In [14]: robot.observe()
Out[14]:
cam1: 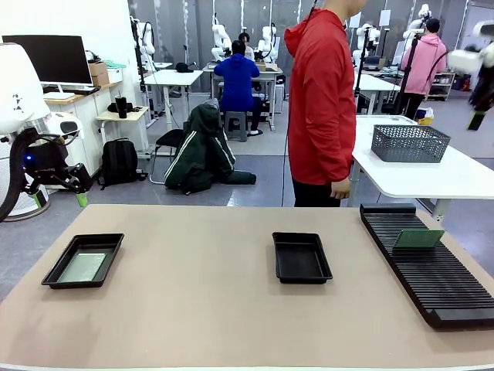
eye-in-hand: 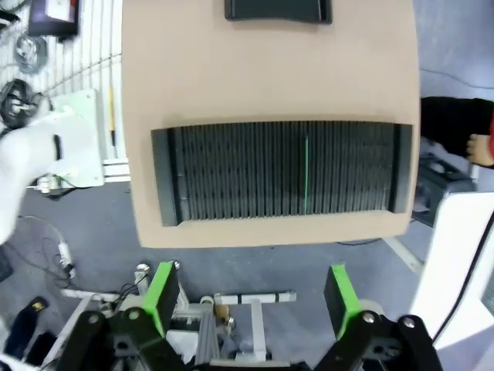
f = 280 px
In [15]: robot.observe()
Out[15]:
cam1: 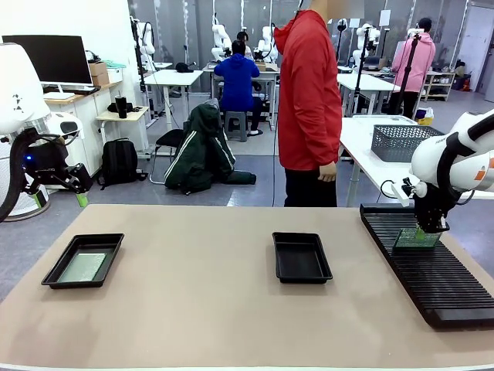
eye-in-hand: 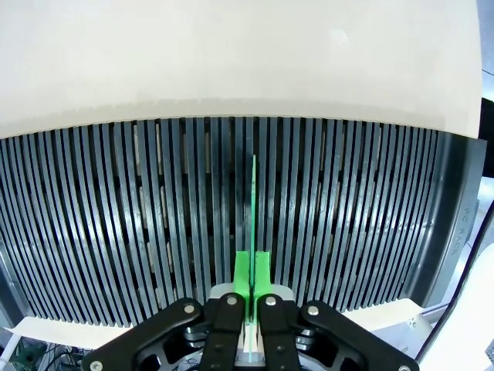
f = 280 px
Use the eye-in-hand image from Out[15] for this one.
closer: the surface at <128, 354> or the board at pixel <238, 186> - the surface at <128, 354>
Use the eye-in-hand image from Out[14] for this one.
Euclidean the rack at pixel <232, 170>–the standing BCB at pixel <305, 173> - 13.5 centimeters
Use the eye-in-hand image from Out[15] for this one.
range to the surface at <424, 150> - 19.7 centimeters
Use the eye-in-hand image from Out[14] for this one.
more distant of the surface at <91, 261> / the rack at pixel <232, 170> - the surface at <91, 261>
